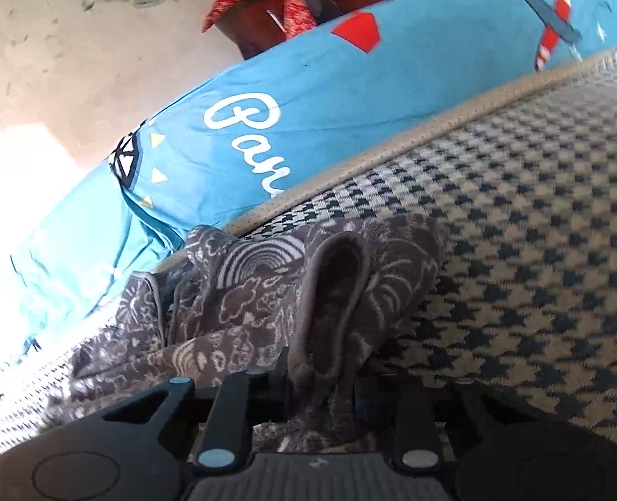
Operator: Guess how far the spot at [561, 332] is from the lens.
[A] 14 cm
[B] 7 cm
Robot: A
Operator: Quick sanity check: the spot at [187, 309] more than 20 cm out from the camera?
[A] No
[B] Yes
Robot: B
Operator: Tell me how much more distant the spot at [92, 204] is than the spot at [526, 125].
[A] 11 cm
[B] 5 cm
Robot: A
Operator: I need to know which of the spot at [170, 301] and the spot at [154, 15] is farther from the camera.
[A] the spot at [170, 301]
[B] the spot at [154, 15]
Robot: B
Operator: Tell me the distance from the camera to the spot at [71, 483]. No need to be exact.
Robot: 4 cm
